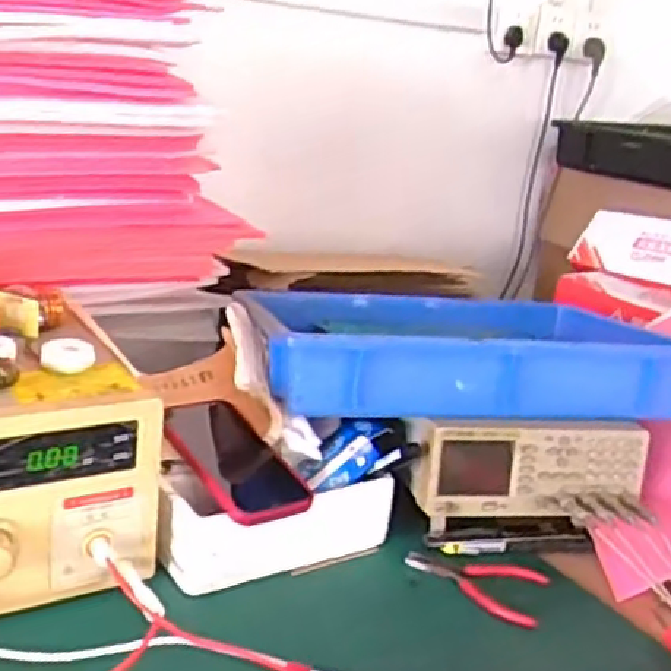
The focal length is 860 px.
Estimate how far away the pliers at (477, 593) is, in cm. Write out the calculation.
Opposite edges: (406, 555), (537, 626)
Physical span across the line of sight ≈ 13.3 cm
Span in pixels = √((537 − 406)² + (626 − 555)²) = 149 px
Distance = focal length × physical span / span in pixels = 860 × 13.3 / 149 = 76.8 cm
